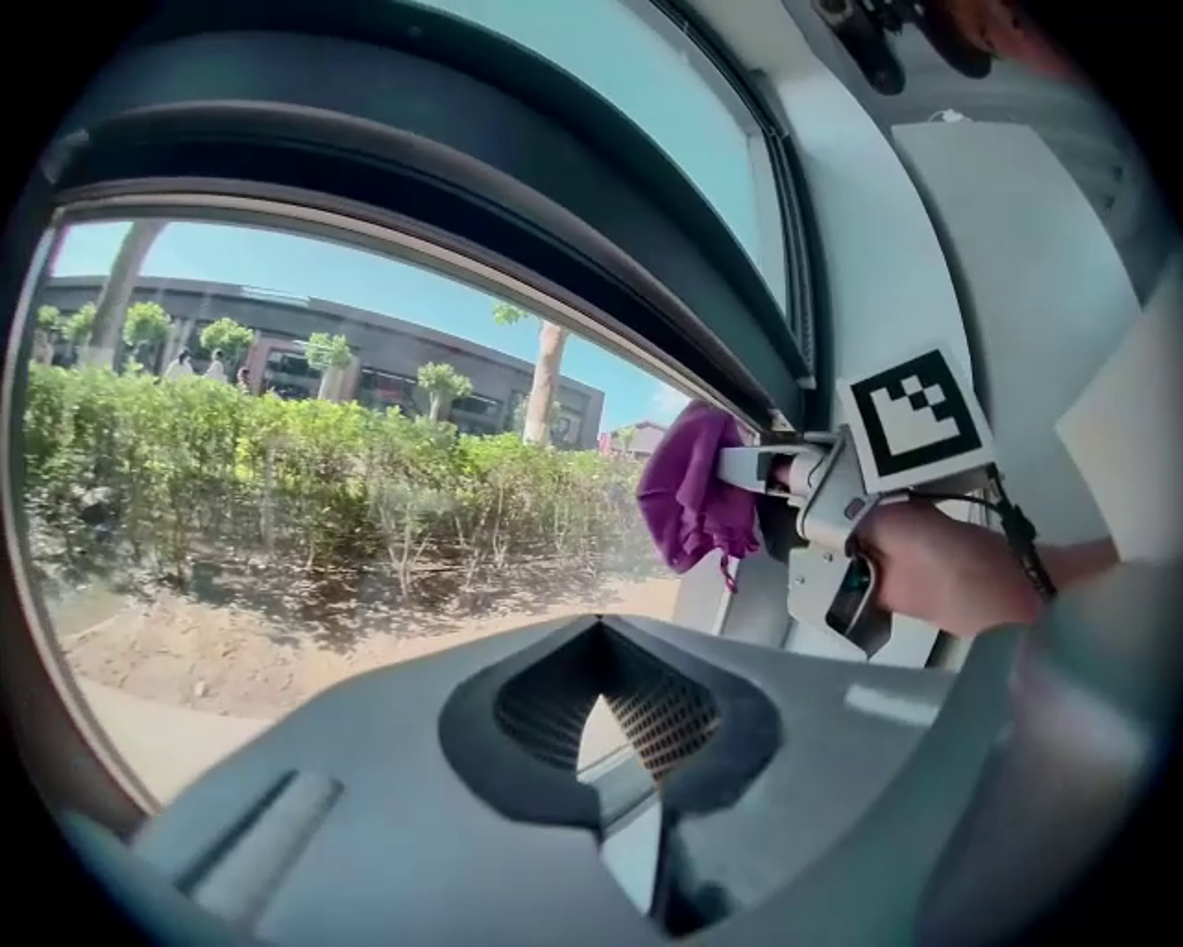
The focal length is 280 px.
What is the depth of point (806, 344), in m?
0.364
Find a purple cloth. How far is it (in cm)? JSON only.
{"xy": [695, 515], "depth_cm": 21.9}
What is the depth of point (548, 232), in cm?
15.8
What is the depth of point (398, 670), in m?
0.057
